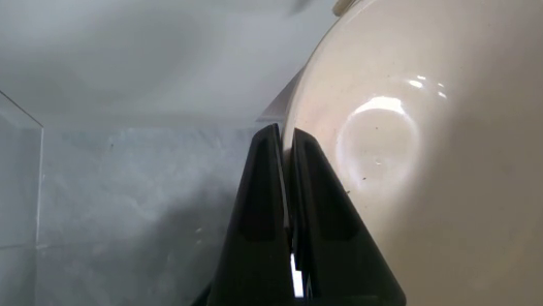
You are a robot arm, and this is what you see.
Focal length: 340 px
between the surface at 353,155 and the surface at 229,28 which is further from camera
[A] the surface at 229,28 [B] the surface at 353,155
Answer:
A
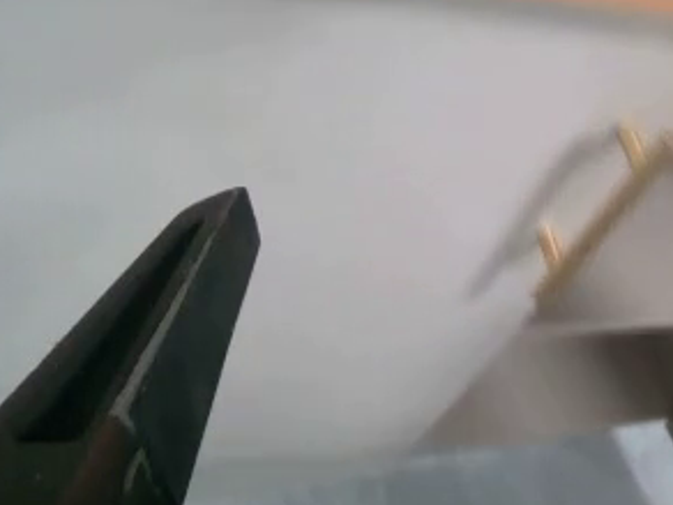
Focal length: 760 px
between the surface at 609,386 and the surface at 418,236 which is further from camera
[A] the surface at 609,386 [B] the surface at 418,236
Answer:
A
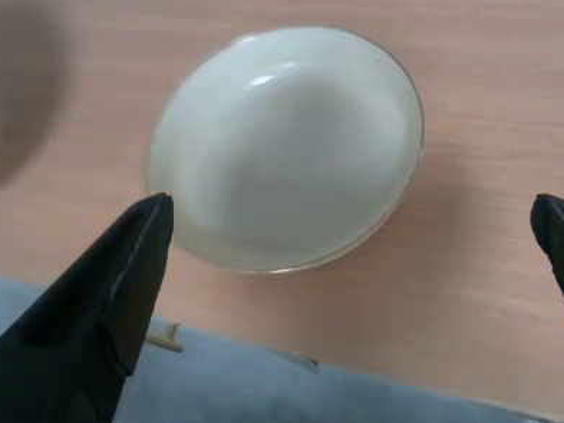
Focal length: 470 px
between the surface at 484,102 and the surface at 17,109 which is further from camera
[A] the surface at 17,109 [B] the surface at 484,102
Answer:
A
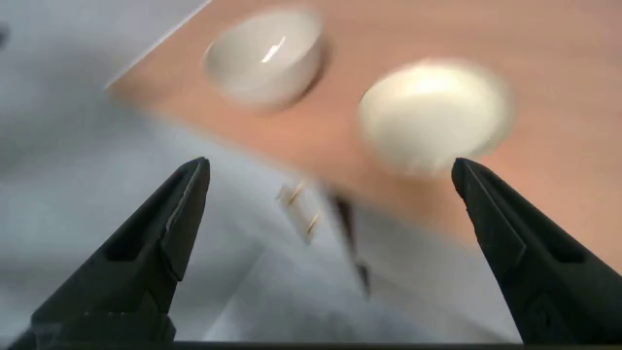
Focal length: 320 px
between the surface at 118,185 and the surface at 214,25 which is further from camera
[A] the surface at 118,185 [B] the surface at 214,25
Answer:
A
